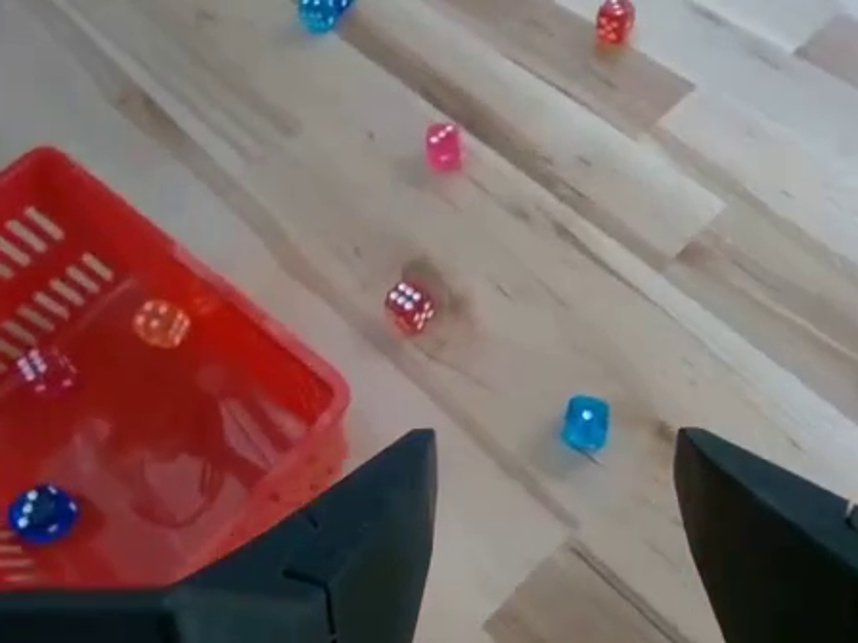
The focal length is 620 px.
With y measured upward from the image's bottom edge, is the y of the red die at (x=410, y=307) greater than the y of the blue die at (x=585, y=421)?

yes

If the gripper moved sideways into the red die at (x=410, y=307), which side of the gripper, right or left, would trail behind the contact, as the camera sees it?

right

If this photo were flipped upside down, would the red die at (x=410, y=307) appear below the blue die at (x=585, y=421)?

yes

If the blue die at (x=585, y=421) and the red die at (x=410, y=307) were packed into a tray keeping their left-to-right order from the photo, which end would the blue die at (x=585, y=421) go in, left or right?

right

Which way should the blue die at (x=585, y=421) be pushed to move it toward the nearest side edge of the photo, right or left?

right

